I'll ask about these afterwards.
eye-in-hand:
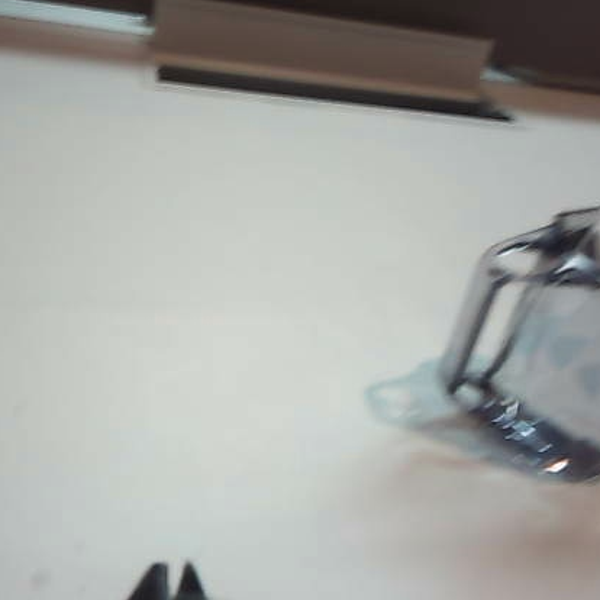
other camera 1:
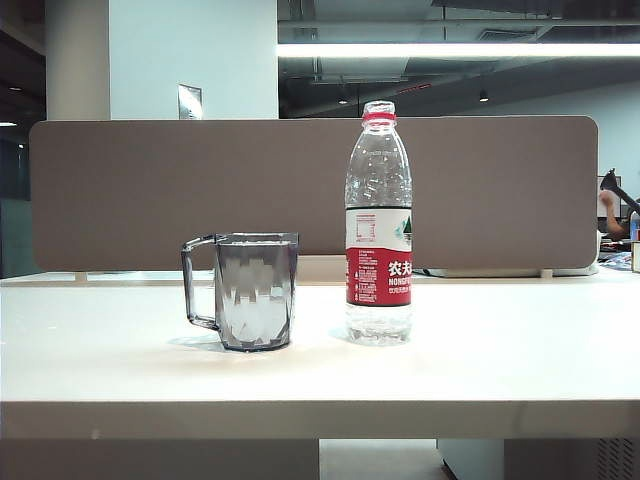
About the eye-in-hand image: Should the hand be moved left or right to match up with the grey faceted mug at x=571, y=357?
The grey faceted mug at x=571, y=357? right.
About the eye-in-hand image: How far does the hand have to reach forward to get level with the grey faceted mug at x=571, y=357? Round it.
That'd be 16 cm.
